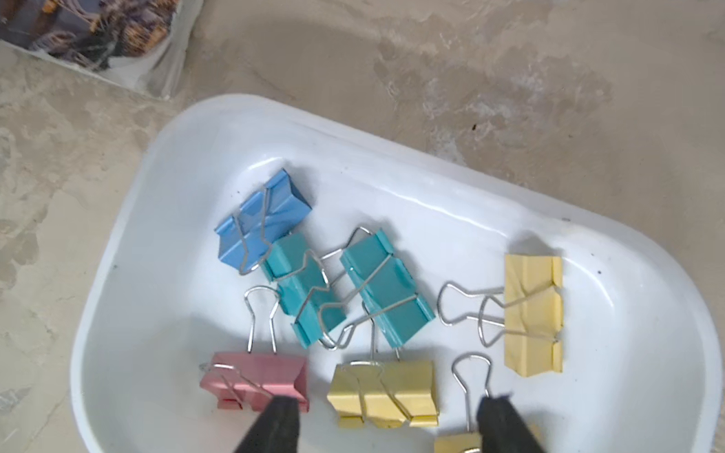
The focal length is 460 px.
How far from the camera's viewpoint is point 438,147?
0.25 m

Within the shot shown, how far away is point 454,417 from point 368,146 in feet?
0.46

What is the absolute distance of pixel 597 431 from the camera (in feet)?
0.76

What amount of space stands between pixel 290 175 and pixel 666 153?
201 mm

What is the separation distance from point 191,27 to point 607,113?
0.25 meters

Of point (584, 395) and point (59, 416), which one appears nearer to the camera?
point (584, 395)

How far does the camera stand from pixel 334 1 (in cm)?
26.7

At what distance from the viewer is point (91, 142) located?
305mm

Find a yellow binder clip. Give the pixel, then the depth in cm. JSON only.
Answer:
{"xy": [383, 392], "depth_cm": 23.5}

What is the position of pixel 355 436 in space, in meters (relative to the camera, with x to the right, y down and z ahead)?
(-0.003, 0.101, 0.260)

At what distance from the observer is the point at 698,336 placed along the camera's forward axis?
16.5 centimetres

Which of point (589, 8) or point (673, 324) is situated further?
point (589, 8)

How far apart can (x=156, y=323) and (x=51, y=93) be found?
0.559 feet

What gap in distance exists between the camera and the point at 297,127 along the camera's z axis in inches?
8.08

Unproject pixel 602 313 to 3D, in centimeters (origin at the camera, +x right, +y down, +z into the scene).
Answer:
(11.9, 3.9, 23.0)

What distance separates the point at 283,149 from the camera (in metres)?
0.27

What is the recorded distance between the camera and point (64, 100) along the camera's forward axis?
0.31 metres

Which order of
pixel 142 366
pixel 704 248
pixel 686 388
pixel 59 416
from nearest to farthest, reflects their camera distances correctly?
pixel 686 388
pixel 704 248
pixel 142 366
pixel 59 416
